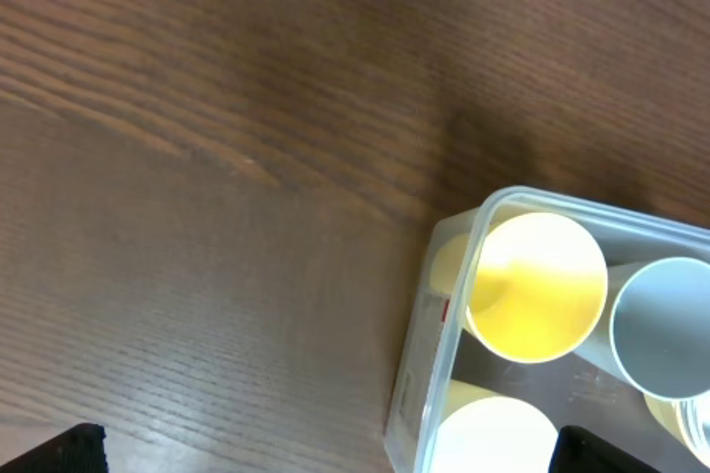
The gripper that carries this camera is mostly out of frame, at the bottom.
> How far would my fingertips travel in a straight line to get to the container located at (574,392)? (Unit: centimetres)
~31.7 cm
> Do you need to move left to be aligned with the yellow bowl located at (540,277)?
nope
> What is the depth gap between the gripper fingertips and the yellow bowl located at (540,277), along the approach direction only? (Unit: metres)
~0.192 m
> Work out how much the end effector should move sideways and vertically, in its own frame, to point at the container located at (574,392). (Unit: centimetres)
right: 17.9 cm; down: 15.7 cm
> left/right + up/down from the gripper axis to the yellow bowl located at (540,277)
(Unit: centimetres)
right: 12.9 cm; down: 5.7 cm
